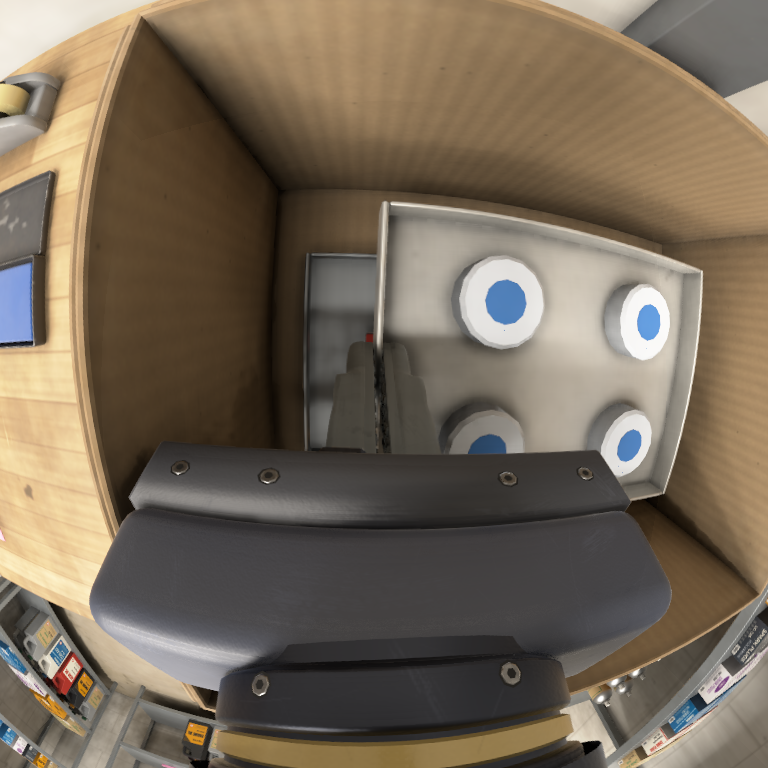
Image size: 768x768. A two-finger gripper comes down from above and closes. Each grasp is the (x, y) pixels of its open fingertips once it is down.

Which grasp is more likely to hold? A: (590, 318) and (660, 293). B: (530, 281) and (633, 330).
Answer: A

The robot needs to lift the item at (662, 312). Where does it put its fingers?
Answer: [[574, 331], [674, 299]]

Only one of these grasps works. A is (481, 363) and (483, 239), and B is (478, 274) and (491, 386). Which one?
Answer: A

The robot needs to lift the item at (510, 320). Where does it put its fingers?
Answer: [[486, 245], [501, 356]]

